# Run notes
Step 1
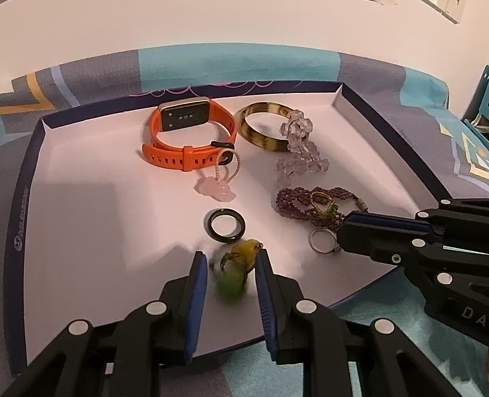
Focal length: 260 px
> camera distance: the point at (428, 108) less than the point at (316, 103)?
No.
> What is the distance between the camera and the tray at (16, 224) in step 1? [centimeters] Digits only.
10.2
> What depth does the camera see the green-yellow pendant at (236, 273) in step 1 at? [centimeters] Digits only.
12.9
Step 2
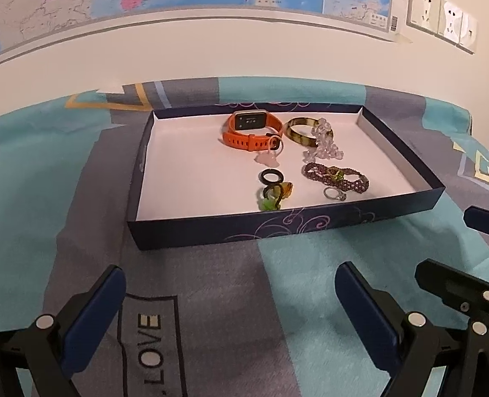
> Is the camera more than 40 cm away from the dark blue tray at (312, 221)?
No.
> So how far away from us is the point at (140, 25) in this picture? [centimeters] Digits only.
28.4
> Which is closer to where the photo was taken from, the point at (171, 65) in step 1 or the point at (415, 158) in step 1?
point at (415, 158) in step 1
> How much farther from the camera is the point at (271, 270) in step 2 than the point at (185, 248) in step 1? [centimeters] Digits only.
3.8
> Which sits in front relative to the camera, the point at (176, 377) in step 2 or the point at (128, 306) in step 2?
point at (176, 377) in step 2
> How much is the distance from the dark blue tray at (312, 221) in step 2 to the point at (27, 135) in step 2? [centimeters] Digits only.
44.5
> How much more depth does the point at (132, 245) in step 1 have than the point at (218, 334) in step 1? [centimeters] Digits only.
2.1
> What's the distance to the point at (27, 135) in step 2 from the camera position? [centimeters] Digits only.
31.1
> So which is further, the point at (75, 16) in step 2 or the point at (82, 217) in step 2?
point at (75, 16) in step 2
